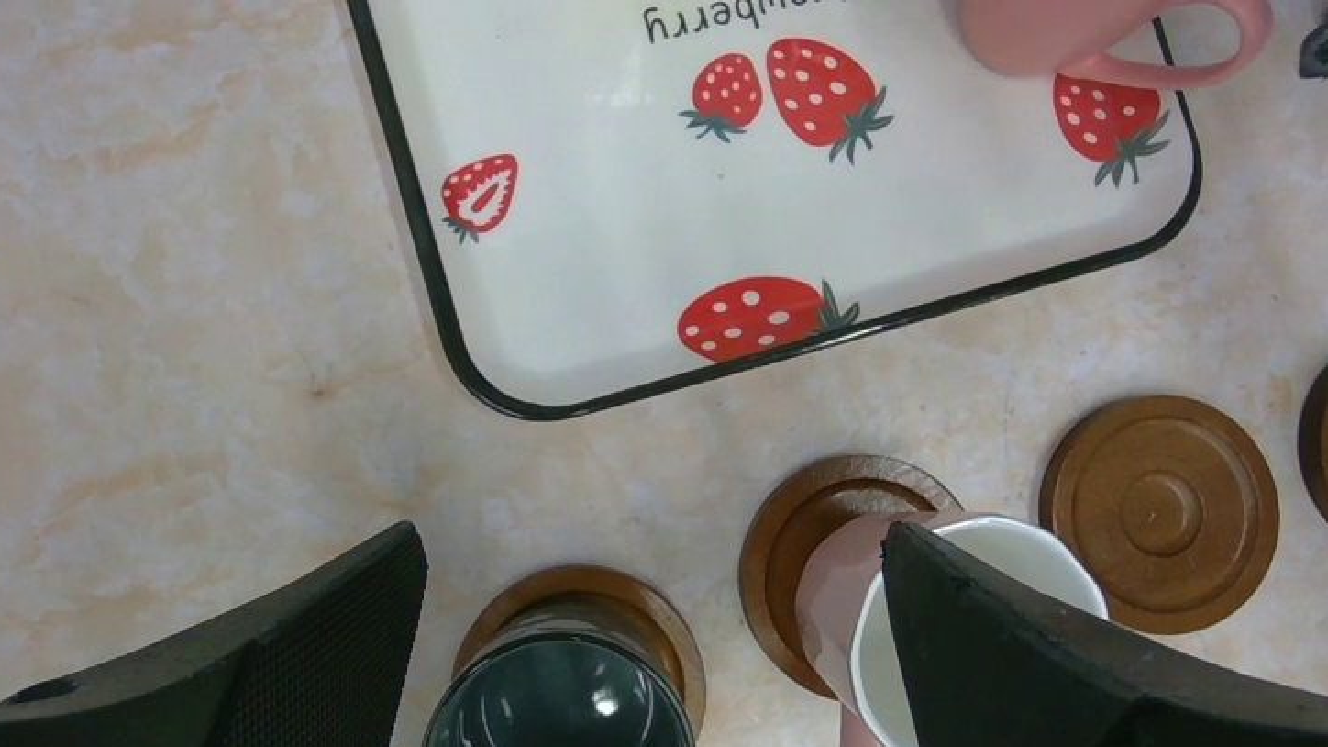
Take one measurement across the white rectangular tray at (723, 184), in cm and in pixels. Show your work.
Actual span ≈ 35.4 cm
Opposite edges: (408, 209), (1191, 209)
Span in the image = 1191 − 408 = 783 px
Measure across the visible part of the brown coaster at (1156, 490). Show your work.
Actual span ≈ 11.1 cm
Opposite edges: (1095, 413), (1240, 604)
Span in the image = √((1240 − 1095)² + (604 − 413)²) = 240 px
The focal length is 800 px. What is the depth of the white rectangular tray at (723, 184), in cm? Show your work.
Distance = focal length × actual span ÷ span in the image = 800 × 35.4 ÷ 783 = 36.2 cm
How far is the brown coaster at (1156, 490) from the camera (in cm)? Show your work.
Distance = focal length × actual span ÷ span in the image = 800 × 11.1 ÷ 240 = 37.0 cm
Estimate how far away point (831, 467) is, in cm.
35.4
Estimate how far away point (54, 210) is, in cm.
34.4
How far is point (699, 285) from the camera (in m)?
0.358
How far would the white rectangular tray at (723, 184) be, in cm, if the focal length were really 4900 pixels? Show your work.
Distance = focal length × actual span ÷ span in the image = 4900 × 35.4 ÷ 783 = 221.5 cm
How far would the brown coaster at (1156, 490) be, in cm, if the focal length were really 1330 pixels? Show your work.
Distance = focal length × actual span ÷ span in the image = 1330 × 11.1 ÷ 240 = 61.5 cm
